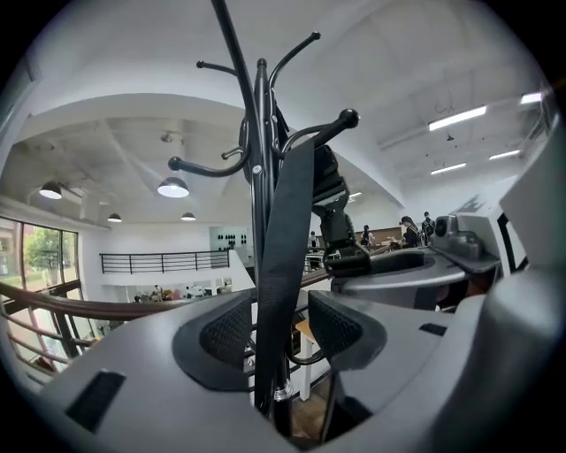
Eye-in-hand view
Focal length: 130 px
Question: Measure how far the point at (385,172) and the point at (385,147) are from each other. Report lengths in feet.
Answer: 2.7 feet

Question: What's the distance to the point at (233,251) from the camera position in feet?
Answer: 20.0 feet

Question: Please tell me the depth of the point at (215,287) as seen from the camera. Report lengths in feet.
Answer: 17.7 feet

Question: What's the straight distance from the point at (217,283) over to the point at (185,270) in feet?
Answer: 5.1 feet

